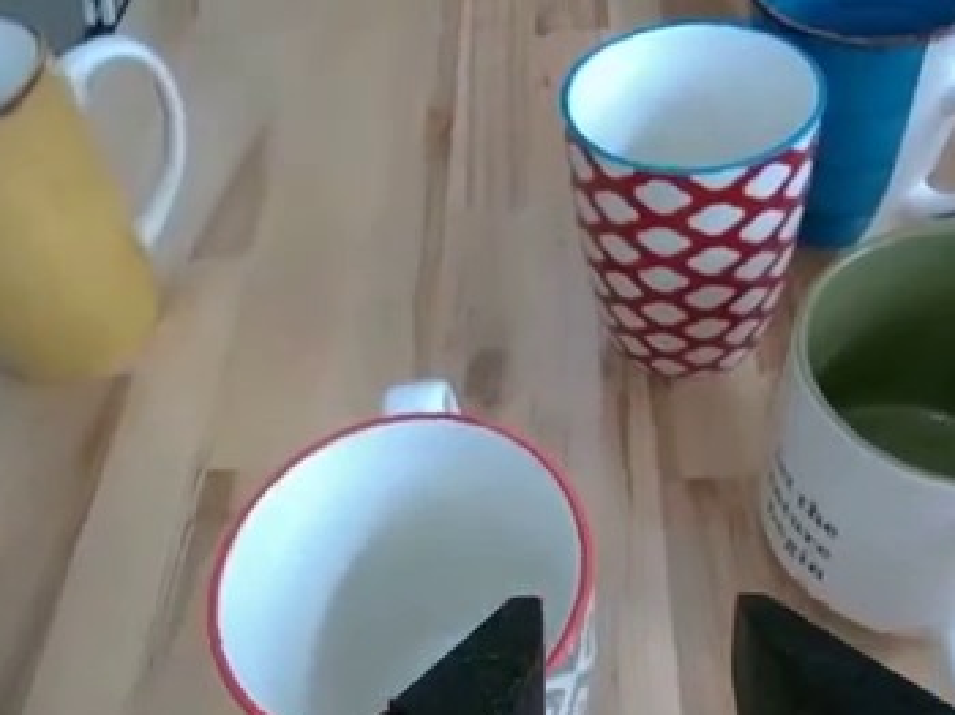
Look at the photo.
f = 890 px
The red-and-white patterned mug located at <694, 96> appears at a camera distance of 31.7 cm.
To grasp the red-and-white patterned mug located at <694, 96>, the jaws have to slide right.
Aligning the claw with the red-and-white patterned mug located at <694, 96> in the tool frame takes 3.7 cm to the right and 7.5 cm up.
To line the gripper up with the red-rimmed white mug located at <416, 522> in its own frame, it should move 5.0 cm to the left and 3.7 cm down.
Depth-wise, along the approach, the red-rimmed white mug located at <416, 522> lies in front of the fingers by 12.2 cm.
